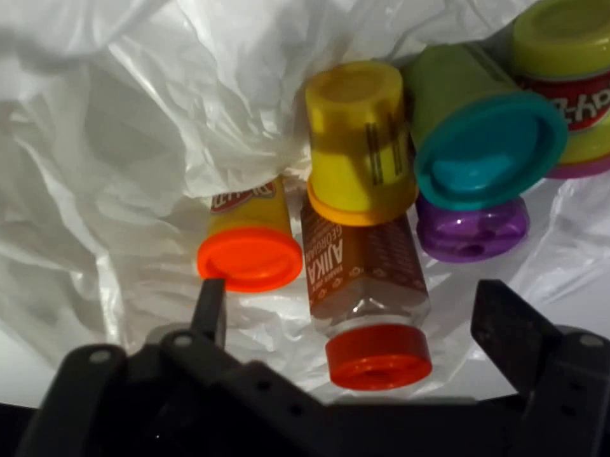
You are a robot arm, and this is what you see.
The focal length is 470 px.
Is the list [the red-capped spice bottle @ [366, 279], the teal-lidded cup @ [490, 149]] already sorted by image x from largest to smallest, with x growing rightward?

No

If something struck the teal-lidded cup @ [490, 149] on its right as seen in the photo, would the teal-lidded cup @ [490, 149] move toward the edge or the middle of the frame?

The middle

If your eyes travel down the frame, which of the yellow Play-Doh cup @ [586, 89] or the orange-lidded cup @ [255, 254] is the final one they meet?

The orange-lidded cup

Tallying items from right to left across the image, does the yellow Play-Doh cup @ [586, 89] get tallied before the red-capped spice bottle @ [366, 279]?

Yes

